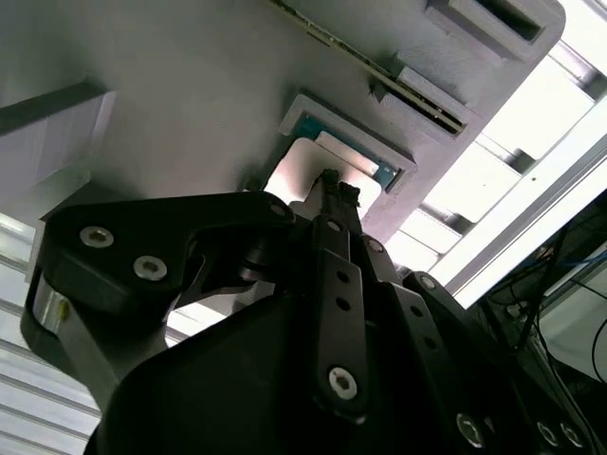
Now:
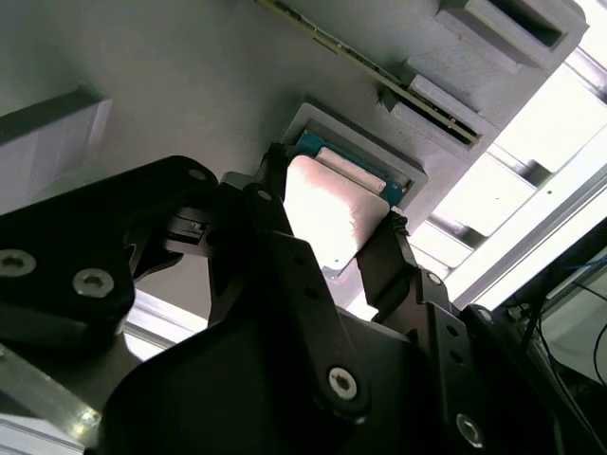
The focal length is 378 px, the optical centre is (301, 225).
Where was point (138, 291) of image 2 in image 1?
hidden
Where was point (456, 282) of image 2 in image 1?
[445, 268]
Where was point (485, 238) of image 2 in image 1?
[473, 224]
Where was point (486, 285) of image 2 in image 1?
[473, 272]
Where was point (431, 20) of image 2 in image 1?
[419, 16]
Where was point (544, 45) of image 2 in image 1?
[524, 39]
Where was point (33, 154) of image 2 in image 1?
[43, 141]
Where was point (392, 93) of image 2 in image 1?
[382, 85]
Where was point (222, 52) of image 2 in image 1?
[221, 46]
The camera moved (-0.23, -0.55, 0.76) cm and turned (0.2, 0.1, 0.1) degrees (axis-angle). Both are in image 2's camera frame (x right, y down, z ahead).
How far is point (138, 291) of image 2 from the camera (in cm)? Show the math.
Match in image 1: hidden, so can't triangulate
Depth by eye ≈ 21.3 cm
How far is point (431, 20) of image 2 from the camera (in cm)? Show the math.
Match in image 1: (419, 16)
Lens distortion: small
Corrected for the turn = (419, 16) rotated by (-0.2, -0.1, -0.1) degrees = (418, 18)
Parallax in x = 418 − 431 = -13 px
Pixels from centre = 418 − 301 = 117 px
Depth = (focal length × move right − pixels from centre × move ahead) / parallax = (378 × (-0.23) − 117 × 0.76) / (-13) = (-86.94 − 88.92) / (-13) = -175.86 / (-13) = 13.5 cm
